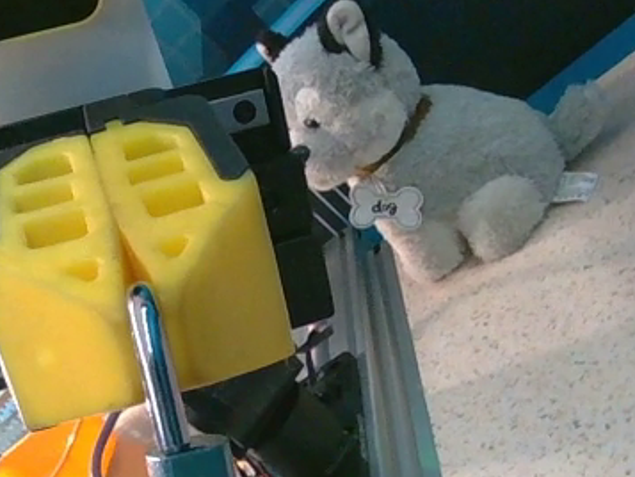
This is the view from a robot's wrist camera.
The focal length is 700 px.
> Point (372, 248) — depth?
(A) 0.712 m
(B) 0.378 m
(C) 1.341 m
(D) 2.528 m
(A)
> Point (47, 4) — depth?
(A) 0.090 m
(B) 0.056 m
(C) 0.145 m
(C)
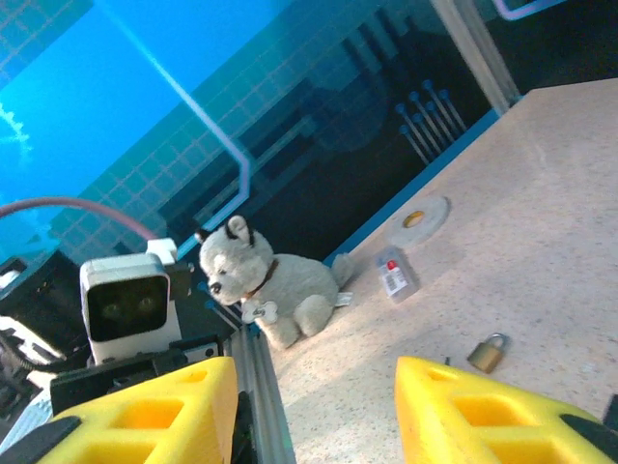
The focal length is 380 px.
> Point (129, 185) — depth?
(A) 0.681 m
(B) 0.990 m
(C) 0.468 m
(A)
> Point (414, 267) — depth?
(A) 0.329 m
(B) 0.560 m
(B)
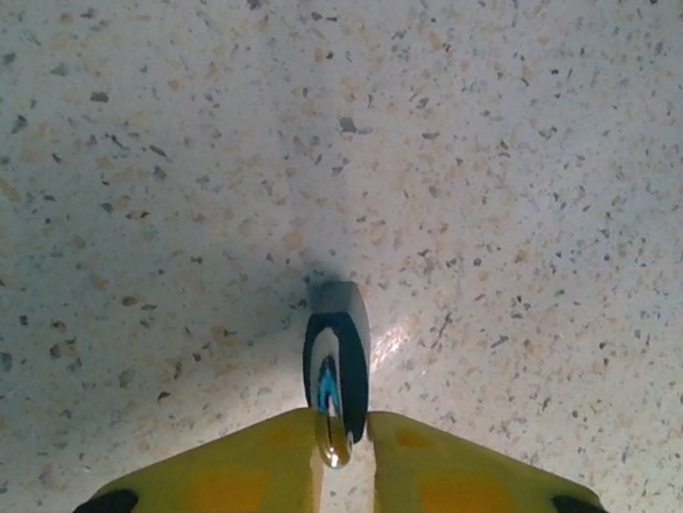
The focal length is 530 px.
> Point (225, 321) — depth?
(A) 0.188 m
(B) 0.108 m
(B)
> Point (484, 21) — depth?
(A) 0.174 m
(B) 0.123 m
(C) 0.087 m
(B)
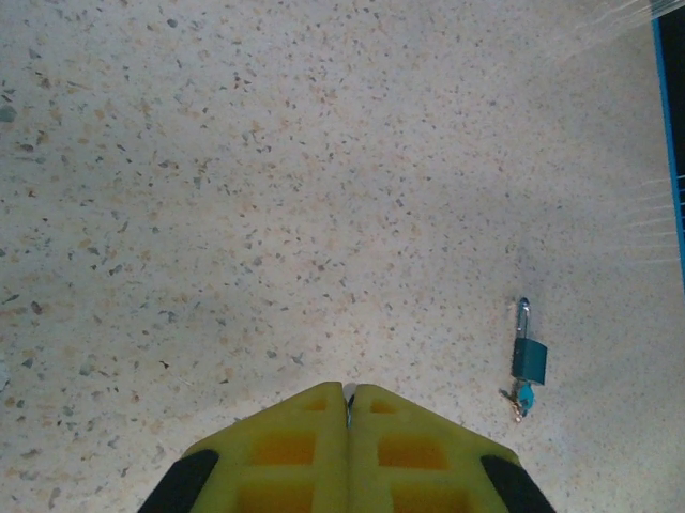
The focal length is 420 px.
> Point (444, 131) — depth?
(A) 0.462 m
(B) 0.237 m
(C) 0.901 m
(B)
> Point (257, 350) — depth?
(A) 0.228 m
(B) 0.154 m
(C) 0.104 m
(D) 0.070 m
(B)
